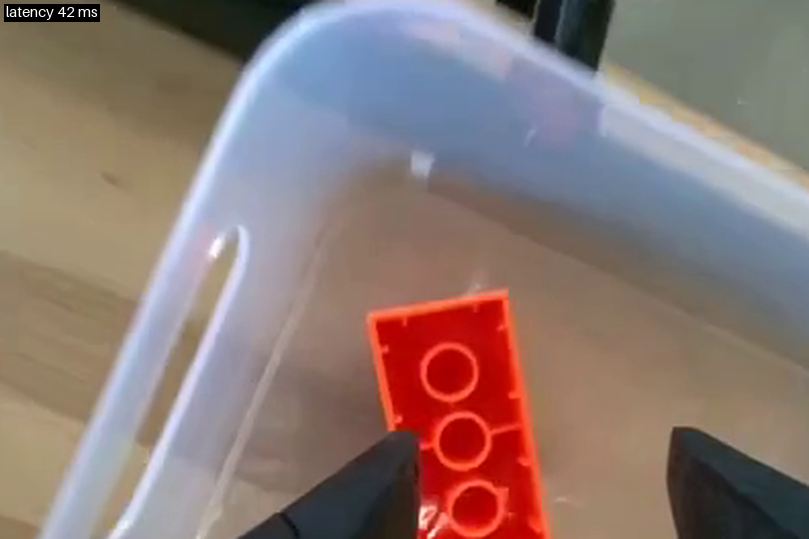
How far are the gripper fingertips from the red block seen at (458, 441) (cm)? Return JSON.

{"value_cm": 4.6}

